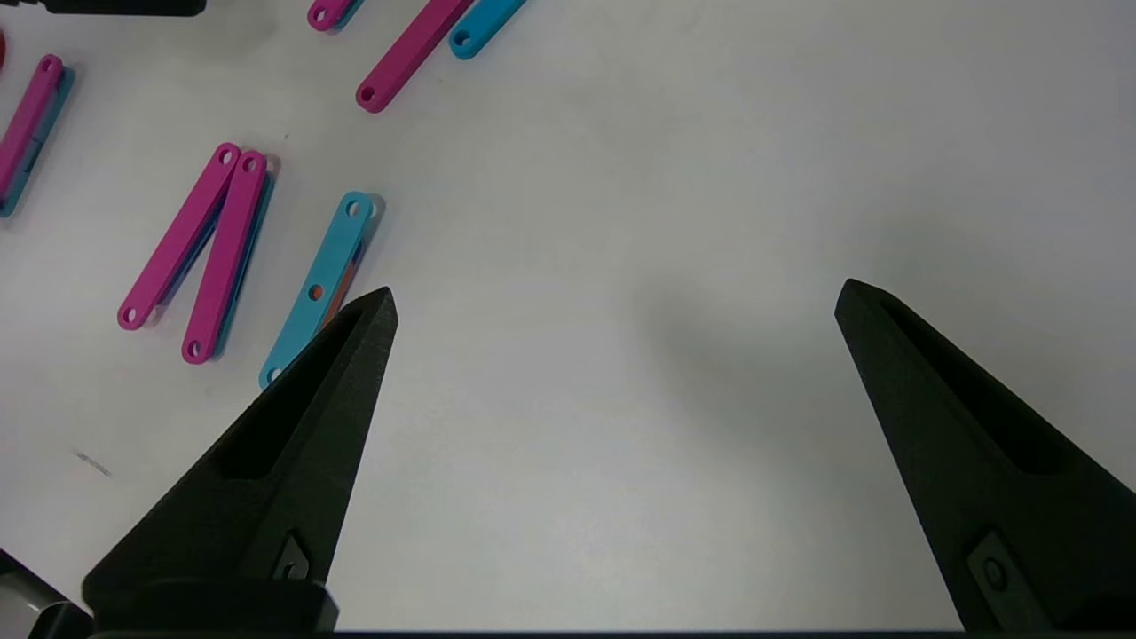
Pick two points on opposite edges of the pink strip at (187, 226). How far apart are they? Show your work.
Physical size ≈ 13.0 cm
Edges: (126, 328), (236, 146)
Size in the image = √((236 - 126)² + (328 - 146)²) = 213 px
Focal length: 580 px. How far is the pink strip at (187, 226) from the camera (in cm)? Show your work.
Depth = focal length · physical size / size in the image = 580 · 13.0 / 213 = 35.4 cm
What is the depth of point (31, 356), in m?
0.378
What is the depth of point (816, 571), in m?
0.235
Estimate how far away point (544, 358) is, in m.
0.282
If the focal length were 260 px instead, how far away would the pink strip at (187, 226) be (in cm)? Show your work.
Depth = focal length · physical size / size in the image = 260 · 13.0 / 213 = 15.9 cm
